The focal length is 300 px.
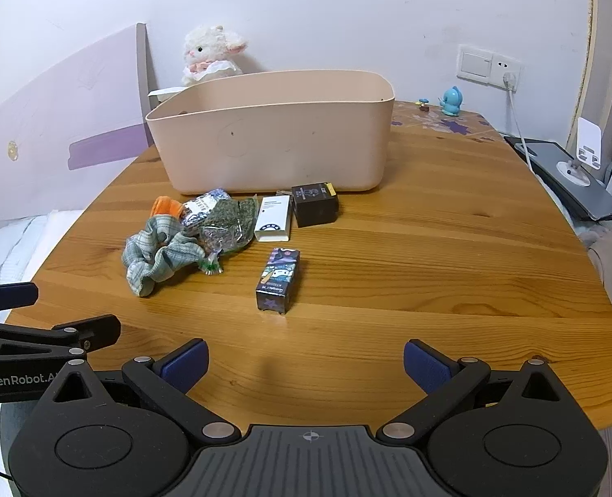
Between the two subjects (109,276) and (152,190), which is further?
(152,190)

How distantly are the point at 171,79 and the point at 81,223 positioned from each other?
53.5cm

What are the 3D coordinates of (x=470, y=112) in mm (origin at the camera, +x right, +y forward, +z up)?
(418, 648, 360)

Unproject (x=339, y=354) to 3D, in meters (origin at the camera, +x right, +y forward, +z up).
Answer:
(0.024, 0.214, -0.077)

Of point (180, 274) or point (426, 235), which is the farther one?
point (426, 235)

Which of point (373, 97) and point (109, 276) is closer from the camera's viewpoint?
point (109, 276)

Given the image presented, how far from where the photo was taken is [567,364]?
0.584ft

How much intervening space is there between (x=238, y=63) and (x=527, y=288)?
0.766m

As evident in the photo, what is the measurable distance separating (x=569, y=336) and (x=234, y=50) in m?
0.755

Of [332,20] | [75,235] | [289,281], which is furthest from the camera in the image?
[332,20]

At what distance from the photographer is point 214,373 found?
0.677ft

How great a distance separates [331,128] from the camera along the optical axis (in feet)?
0.959

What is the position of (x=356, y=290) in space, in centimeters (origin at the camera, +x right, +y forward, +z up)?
(4.3, 25.7, -3.6)

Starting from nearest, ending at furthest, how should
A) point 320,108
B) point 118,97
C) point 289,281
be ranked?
point 289,281 → point 320,108 → point 118,97

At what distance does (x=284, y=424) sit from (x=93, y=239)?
345mm

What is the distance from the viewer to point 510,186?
380 mm

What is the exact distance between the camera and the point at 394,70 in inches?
24.68

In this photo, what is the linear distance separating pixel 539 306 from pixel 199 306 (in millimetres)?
319

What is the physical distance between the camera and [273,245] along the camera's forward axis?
11.96 inches

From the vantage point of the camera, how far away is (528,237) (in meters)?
0.296

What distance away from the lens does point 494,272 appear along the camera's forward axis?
0.856ft

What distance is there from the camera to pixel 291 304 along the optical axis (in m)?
0.250

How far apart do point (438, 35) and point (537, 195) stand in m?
0.460
